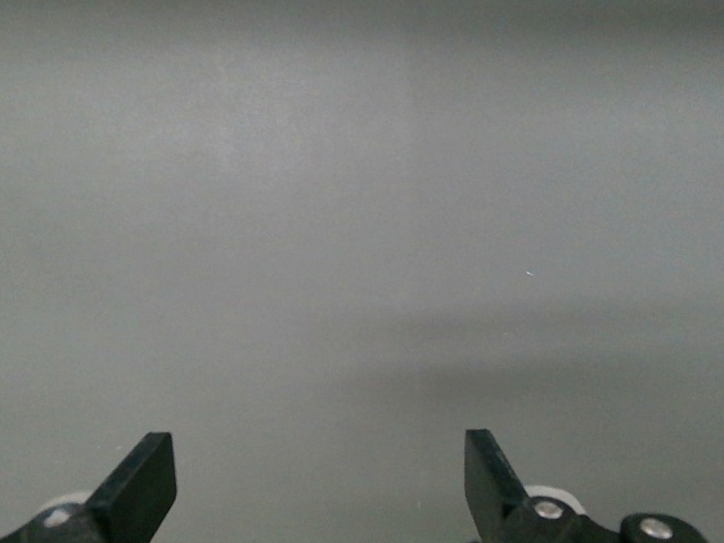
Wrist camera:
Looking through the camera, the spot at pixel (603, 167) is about 57.9 cm away.
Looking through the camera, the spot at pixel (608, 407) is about 62.4 cm away.
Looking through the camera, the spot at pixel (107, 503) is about 11.3 cm away.
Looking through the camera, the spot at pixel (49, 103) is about 55.2 cm away.
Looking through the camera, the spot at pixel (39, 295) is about 58.5 cm away.
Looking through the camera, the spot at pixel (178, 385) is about 60.7 cm away.
